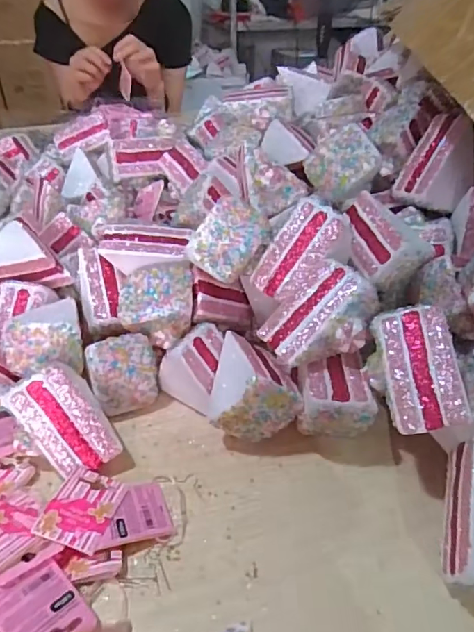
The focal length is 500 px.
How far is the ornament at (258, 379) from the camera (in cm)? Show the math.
Edges: (242, 336), (242, 440)
Physical span ≈ 8.8 cm
Apparent span = 440 - 336 = 104 px
Depth = focal length * physical span / apparent span = 500 * 8.8 / 104 = 42.3 cm
